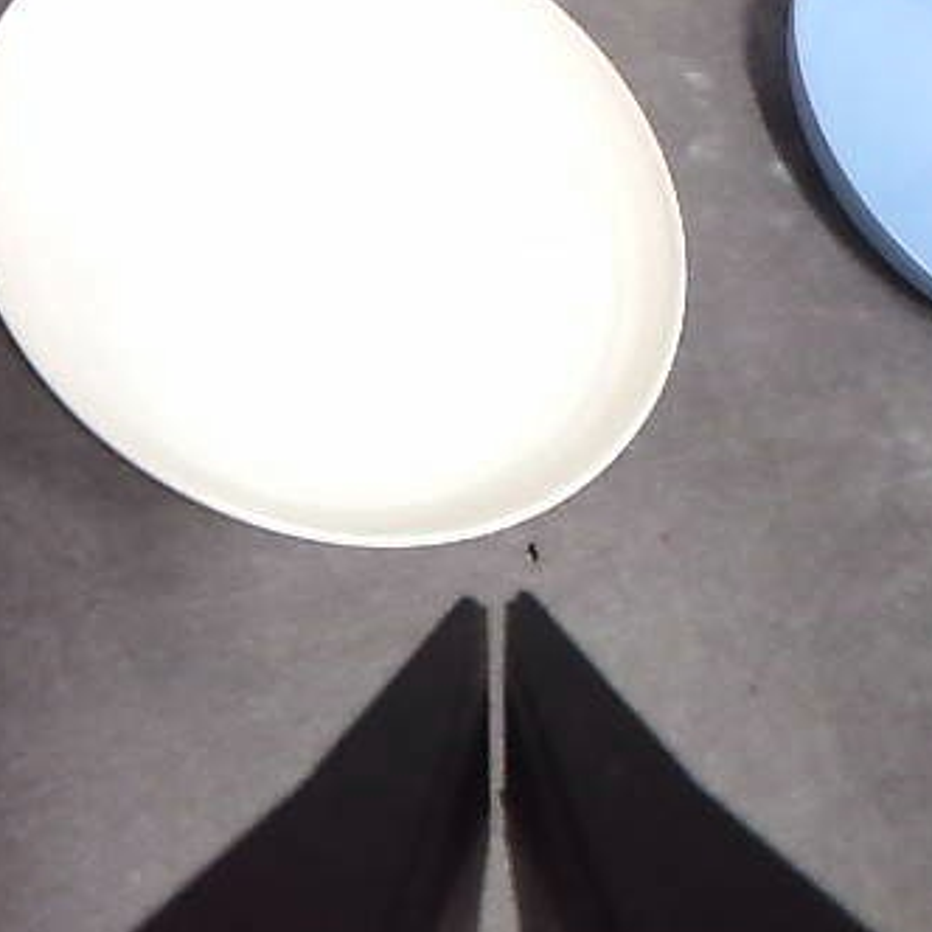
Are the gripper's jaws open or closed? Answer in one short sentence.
The gripper's jaws are nearly closed, with only a narrow gap between them.

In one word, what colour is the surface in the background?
Grey

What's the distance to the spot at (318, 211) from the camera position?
~37.6 centimetres

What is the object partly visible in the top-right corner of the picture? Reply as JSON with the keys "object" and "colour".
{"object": "round, rimmed item like a plate or tray", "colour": "light blue"}

